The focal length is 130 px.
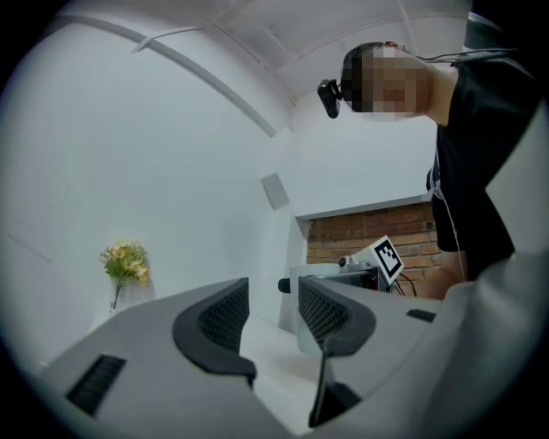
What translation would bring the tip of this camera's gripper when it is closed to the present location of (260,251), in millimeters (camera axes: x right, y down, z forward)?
(-93, 153, 662)

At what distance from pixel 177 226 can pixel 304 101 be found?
6.323 feet

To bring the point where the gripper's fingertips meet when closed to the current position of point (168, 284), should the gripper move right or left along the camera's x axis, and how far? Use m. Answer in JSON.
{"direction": "left", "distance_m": 0.414}

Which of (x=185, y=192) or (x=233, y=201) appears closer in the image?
(x=185, y=192)

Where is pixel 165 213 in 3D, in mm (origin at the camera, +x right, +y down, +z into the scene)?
(-428, -19, 419)

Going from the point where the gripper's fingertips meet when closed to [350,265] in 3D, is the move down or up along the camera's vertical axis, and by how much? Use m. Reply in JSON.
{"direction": "down", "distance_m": 0.029}

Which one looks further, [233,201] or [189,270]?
[233,201]

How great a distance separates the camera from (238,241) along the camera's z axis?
2.181 feet

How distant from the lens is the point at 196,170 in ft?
1.76

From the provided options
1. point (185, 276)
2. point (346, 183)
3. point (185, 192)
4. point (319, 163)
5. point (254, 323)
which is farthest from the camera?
point (319, 163)

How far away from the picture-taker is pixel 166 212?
1.391 feet

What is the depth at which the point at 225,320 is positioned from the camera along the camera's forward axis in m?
0.07

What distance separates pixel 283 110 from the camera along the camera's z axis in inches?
46.34

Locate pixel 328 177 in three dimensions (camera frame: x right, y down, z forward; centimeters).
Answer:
(34.8, -26.6, 78.0)

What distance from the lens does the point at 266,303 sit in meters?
0.68

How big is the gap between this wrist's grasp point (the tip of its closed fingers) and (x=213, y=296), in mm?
63

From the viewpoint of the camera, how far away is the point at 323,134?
92.1cm

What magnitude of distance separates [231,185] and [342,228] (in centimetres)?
70.8

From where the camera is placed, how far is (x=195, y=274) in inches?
18.55

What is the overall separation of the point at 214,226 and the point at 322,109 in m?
1.46

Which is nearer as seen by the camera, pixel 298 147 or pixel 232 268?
pixel 232 268

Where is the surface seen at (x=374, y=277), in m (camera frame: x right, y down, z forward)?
(0.142, 0.085, 0.147)

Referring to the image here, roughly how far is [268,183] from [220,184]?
321 millimetres

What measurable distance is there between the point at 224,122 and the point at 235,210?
1.881 ft

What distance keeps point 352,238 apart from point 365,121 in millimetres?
864

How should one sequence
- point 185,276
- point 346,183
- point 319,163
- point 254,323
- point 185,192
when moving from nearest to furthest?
1. point 185,276
2. point 185,192
3. point 254,323
4. point 346,183
5. point 319,163

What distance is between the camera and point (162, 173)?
0.42 metres
